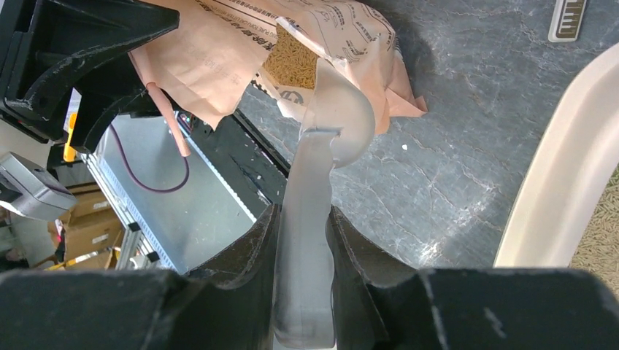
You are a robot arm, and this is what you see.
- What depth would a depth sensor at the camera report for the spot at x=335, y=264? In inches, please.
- 4.1 in.
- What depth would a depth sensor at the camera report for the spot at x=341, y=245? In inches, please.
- 3.8 in.
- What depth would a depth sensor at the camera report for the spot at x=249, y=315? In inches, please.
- 2.6 in.
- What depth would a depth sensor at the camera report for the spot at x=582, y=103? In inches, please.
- 8.9 in.
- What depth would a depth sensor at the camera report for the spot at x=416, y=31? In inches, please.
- 14.2 in.
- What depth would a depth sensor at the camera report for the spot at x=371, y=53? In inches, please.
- 11.5 in.
